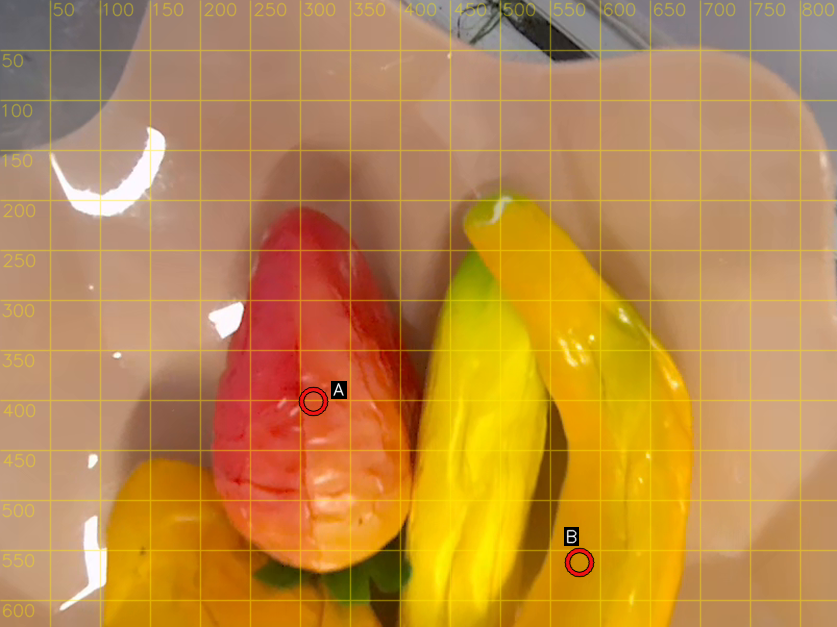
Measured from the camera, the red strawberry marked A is 142 millimetres away.
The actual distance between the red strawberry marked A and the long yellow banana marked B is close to 63 millimetres.
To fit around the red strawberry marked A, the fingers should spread 43 millimetres.
